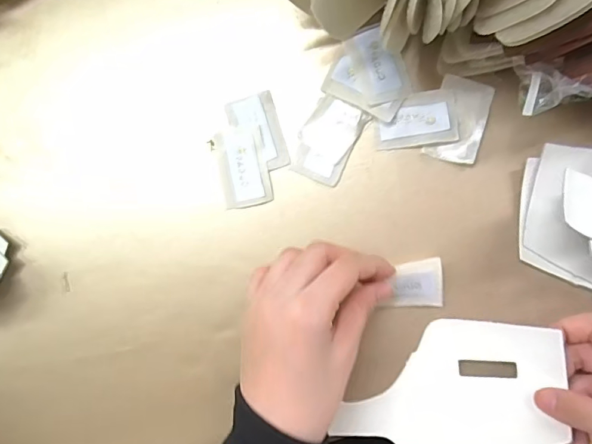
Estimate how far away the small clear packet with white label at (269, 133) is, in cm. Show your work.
Edges: (247, 96), (271, 170)
True size ≈ 5.5 cm
Size in pixels = √((271 - 247)² + (170 - 96)²) = 78 px
Focal length ≈ 470 px
Distance from the camera = focal length · true size / size in pixels = 470 · 5.5 / 78 = 33.1 cm
